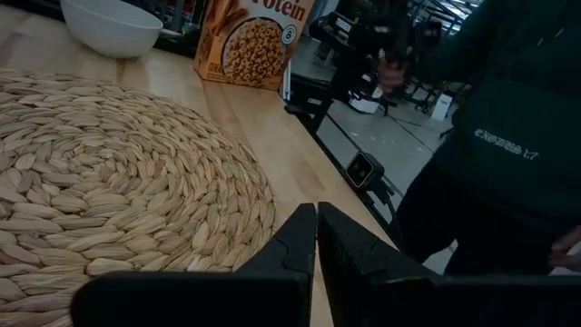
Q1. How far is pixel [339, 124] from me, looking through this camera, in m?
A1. Roughly 3.554 m from the viewpoint.

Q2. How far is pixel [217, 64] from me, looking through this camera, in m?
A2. Roughly 0.583 m from the viewpoint.

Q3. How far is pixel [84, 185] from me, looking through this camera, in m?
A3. Roughly 0.255 m from the viewpoint.

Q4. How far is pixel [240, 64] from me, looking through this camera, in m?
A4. Roughly 0.613 m from the viewpoint.

